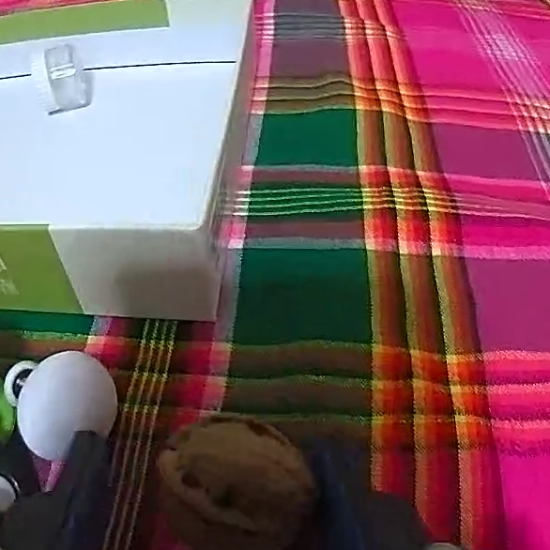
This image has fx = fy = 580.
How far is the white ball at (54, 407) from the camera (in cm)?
13.3
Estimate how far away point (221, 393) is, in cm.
14.1
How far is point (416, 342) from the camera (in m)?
0.143
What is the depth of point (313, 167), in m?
0.192
